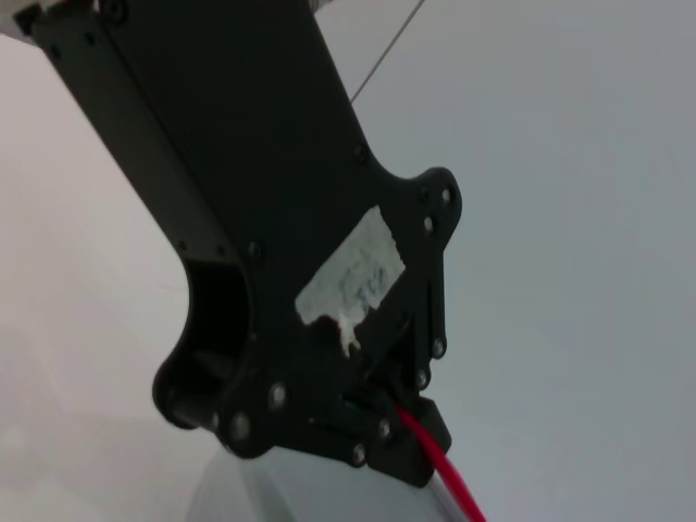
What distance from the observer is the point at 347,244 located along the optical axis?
109 millimetres
